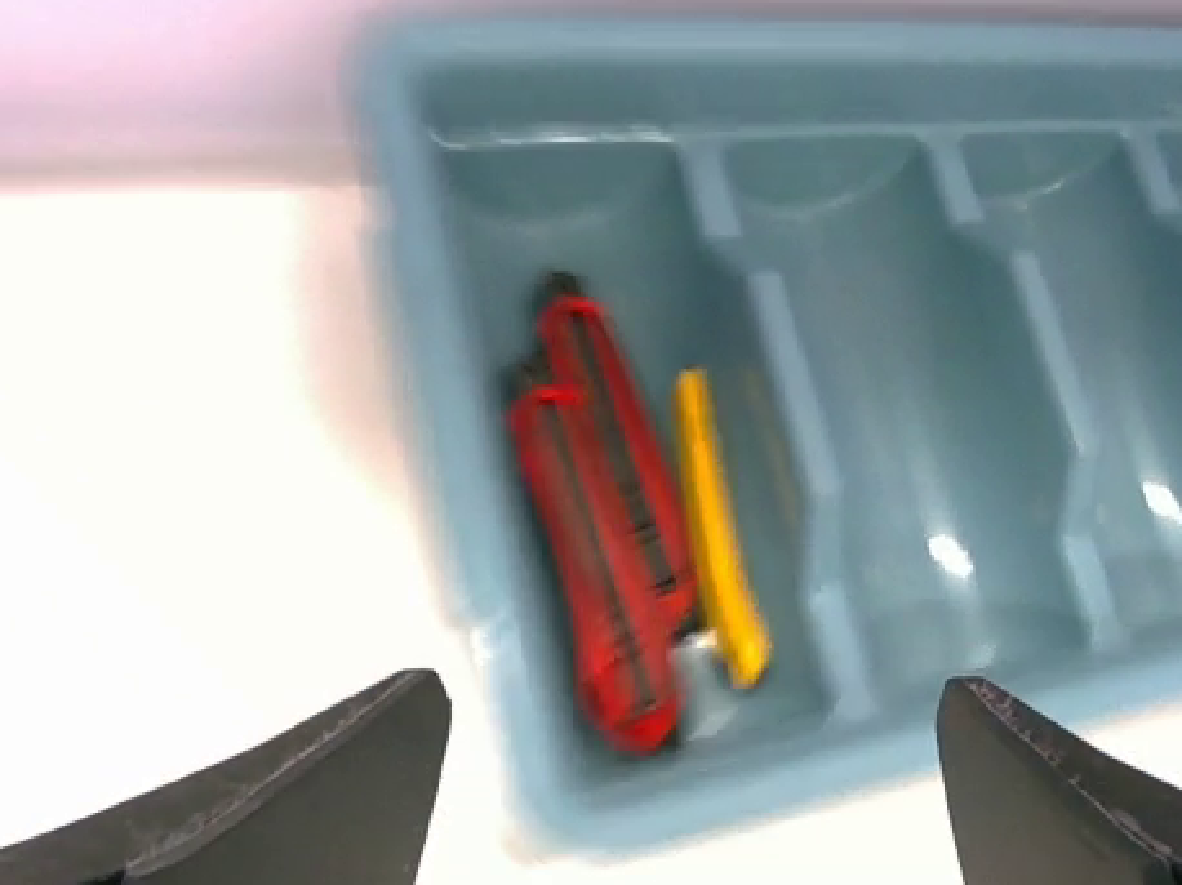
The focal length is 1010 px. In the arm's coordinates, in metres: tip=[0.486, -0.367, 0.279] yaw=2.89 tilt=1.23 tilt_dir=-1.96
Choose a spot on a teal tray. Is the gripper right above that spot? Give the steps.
Teal tray: at (868, 50)
Where the gripper would land: (514, 803)
Error right in the image: about 0.122 m
Error up in the image: about 0.309 m
Image right, in the arm's axes = (cos(yaw), sin(yaw)) = (cos(2.89), sin(2.89)) = (-0.969, 0.249)
Image up, in the arm's axes = (-sin(yaw), cos(yaw)) = (-0.249, -0.969)
Move = error right * image right + error up * image up = 0.122 * (-0.969, 0.249) + 0.309 * (-0.249, -0.969) = (-0.195, -0.269) m
Target = tip + move = (0.486, -0.367) + (-0.195, -0.269) = (0.291, -0.636) m
Length of the move = sqrt((-0.195)^2 + (-0.269)^2) = 0.332 m
Lined up (within 0.02 m)? 0.332 >= 0.02, so no
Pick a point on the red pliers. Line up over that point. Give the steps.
Red pliers: at (597, 553)
Where the gripper would land: (514, 803)
Error right in the image: about 0.033 m
Error up in the image: about 0.098 m
Image right, in the arm's axes = (cos(yaw), sin(yaw)) = (cos(2.89), sin(2.89)) = (-0.969, 0.249)
Image up, in the arm's axes = (-sin(yaw), cos(yaw)) = (-0.249, -0.969)
Move = error right * image right + error up * image up = 0.033 * (-0.969, 0.249) + 0.098 * (-0.249, -0.969) = (-0.056, -0.087) m
Target = tip + move = (0.486, -0.367) + (-0.056, -0.087) = (0.430, -0.454) m
Length of the move = sqrt((-0.056)^2 + (-0.087)^2) = 0.103 m
Lined up to begin with (within 0.02 m)? 0.103 >= 0.02, so no
